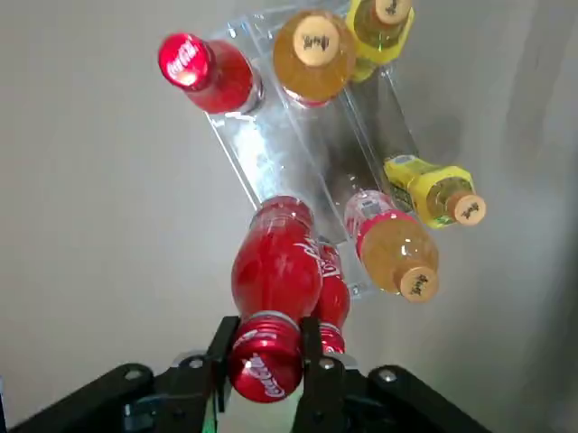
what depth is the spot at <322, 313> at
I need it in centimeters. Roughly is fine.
27cm
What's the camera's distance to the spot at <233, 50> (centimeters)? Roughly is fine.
24cm
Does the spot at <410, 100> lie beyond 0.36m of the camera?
yes
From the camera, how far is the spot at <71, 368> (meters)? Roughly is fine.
0.64m
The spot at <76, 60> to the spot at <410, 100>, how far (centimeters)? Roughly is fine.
48cm
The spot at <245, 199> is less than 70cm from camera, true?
yes
